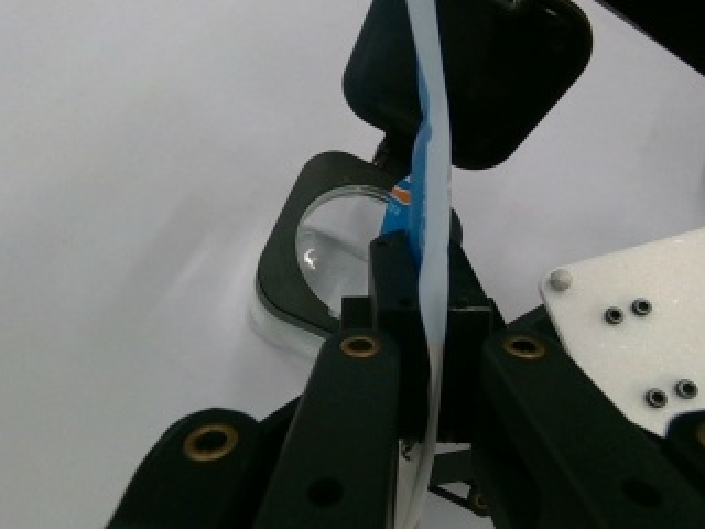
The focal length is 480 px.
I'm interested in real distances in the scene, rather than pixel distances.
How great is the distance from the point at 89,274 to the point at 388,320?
0.207 metres

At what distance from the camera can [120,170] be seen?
25.9 cm

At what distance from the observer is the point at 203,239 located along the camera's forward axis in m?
0.259

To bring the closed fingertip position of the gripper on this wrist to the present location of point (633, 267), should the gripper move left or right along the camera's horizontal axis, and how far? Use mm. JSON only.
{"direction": "right", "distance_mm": 61}

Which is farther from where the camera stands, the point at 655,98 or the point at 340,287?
the point at 655,98

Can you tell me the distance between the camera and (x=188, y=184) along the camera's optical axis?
0.872 feet

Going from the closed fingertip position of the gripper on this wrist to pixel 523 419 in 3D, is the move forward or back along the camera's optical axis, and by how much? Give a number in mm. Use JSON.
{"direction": "back", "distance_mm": 49}

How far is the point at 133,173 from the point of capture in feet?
0.853

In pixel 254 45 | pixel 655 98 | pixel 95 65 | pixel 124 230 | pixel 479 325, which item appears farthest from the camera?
pixel 655 98

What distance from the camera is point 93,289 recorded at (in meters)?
0.238

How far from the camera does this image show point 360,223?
0.284 m

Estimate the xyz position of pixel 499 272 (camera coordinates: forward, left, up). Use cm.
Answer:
(29.8, -9.2, -0.5)

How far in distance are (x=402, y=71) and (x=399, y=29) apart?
0.60 inches

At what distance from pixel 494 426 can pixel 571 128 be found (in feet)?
1.095

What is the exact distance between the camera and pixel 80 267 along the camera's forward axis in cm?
23.9

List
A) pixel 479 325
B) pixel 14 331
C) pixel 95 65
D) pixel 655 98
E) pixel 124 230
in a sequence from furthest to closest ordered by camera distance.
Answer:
1. pixel 655 98
2. pixel 95 65
3. pixel 124 230
4. pixel 14 331
5. pixel 479 325

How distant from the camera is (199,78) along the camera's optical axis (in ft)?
0.941

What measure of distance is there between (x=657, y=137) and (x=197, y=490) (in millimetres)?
429

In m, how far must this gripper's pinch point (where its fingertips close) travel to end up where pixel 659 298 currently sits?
0.066

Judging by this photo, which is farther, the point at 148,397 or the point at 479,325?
the point at 148,397

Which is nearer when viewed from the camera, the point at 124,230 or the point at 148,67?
the point at 124,230

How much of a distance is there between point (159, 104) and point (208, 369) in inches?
6.03

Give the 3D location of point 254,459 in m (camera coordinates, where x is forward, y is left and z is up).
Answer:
(0.059, 0.012, -0.024)

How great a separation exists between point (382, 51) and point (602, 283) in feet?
0.363

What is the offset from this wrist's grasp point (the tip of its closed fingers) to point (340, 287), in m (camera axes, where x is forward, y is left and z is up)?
(0.158, 0.019, -0.011)

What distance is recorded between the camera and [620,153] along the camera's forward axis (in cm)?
35.5

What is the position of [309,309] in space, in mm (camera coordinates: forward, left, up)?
(178, 16, -17)
